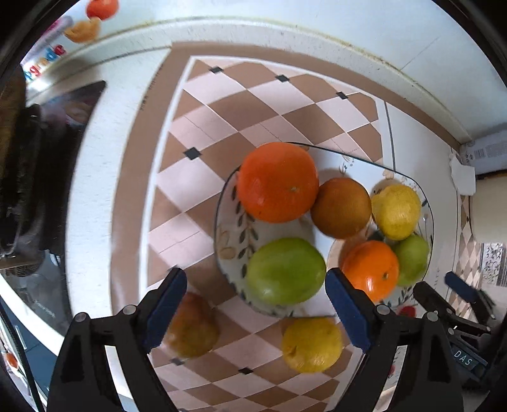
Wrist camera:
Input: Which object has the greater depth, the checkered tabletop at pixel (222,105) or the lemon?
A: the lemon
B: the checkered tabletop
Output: B
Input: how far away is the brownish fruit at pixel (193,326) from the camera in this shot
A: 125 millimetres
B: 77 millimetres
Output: A
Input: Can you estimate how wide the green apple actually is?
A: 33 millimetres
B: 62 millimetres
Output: B
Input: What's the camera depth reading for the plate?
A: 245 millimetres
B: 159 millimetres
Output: B
